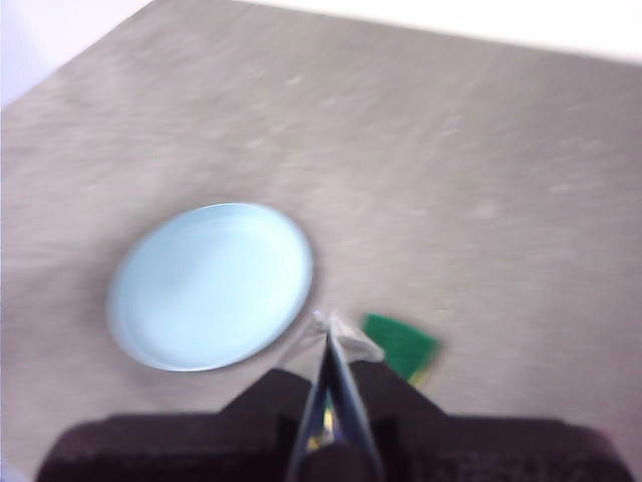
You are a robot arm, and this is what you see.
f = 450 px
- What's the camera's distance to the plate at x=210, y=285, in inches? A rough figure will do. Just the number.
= 19
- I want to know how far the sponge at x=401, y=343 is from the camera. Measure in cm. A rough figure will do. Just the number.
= 38
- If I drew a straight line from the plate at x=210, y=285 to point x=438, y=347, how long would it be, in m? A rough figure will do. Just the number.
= 0.24
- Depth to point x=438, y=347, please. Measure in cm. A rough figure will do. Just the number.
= 41
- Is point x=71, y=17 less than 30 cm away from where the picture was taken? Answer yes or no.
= No.
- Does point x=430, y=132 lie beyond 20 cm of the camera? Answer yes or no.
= Yes.
